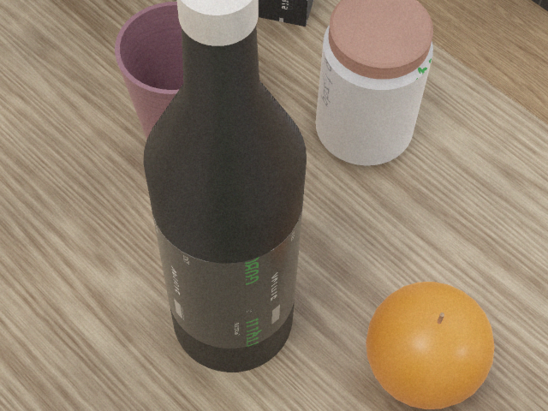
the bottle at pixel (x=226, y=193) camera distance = 16.5 inches
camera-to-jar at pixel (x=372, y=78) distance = 22.9 inches
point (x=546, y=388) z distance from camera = 23.3 inches
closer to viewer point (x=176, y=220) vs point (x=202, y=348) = point (x=176, y=220)
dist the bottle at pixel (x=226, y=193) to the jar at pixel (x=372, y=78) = 7.7 inches
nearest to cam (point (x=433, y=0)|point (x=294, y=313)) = point (x=294, y=313)
